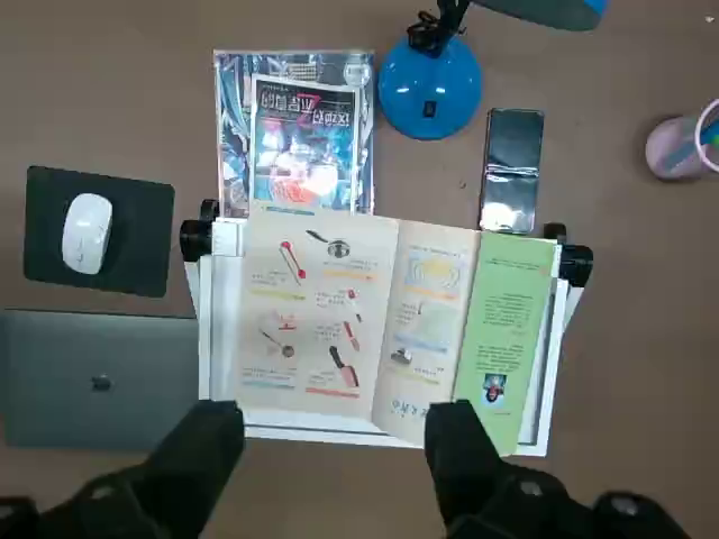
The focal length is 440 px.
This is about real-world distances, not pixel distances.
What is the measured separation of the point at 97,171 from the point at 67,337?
0.243 meters

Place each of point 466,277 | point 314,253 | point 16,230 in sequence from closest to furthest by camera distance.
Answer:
point 466,277, point 314,253, point 16,230

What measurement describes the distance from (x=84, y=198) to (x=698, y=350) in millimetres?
895

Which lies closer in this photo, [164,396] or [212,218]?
[212,218]

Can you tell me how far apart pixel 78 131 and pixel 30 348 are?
31.9 centimetres

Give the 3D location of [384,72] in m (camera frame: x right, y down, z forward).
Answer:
(0.029, -0.267, 0.573)

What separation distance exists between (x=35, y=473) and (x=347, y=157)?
2.185ft

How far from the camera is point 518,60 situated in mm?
580

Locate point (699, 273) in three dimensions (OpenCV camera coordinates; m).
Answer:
(0.478, -0.001, 0.611)

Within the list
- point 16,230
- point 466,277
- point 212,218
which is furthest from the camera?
point 16,230

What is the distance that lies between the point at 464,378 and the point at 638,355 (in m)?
0.336

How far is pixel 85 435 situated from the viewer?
0.641 m

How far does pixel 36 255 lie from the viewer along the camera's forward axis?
2.025ft

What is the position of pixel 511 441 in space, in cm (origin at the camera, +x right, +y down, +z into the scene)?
(16.4, 18.5, 47.6)

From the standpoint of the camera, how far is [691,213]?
60.1cm

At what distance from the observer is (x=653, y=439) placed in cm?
64.3

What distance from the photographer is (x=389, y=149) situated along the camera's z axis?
0.597 meters

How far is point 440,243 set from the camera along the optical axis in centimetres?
45.9

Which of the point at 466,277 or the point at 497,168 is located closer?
the point at 466,277

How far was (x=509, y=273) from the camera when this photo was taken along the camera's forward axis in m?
0.456

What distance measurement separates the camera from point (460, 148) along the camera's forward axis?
1.954ft

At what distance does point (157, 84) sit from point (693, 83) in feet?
2.376
